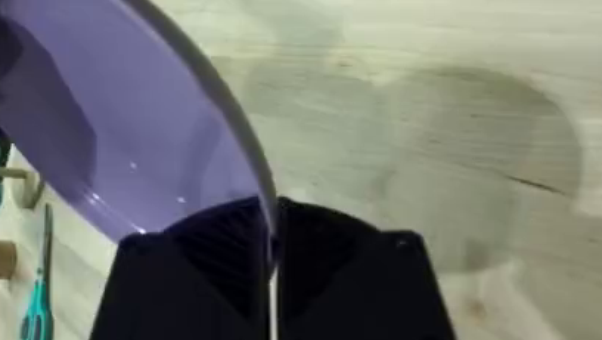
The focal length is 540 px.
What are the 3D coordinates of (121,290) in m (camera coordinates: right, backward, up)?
(-0.050, -0.149, -0.034)

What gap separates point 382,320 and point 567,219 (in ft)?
0.73

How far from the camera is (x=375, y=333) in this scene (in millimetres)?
142

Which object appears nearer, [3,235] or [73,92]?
[73,92]

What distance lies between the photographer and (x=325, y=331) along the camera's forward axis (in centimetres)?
14.0

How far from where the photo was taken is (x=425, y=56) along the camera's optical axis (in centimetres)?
39.5

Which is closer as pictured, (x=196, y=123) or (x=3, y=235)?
(x=196, y=123)

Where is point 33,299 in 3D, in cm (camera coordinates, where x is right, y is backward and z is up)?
(-36.9, -72.4, -17.8)

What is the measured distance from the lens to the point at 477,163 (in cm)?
36.1

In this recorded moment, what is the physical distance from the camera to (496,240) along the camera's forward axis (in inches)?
13.69

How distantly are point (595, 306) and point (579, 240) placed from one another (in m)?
0.04

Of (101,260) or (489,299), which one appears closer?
(489,299)

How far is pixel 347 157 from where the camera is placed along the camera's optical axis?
0.43 meters

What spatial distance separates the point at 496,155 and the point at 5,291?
76.2 centimetres

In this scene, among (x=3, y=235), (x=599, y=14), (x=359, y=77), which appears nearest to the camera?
(x=599, y=14)

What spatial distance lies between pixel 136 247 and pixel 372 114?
0.28m

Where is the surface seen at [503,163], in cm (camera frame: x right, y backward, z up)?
(12.8, -35.1, 0.4)

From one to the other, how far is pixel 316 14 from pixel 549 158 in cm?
22.9

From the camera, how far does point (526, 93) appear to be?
348mm

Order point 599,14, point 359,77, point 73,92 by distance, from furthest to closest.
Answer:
point 359,77 > point 599,14 > point 73,92

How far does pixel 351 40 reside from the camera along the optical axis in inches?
17.31

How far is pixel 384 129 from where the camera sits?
0.41 metres
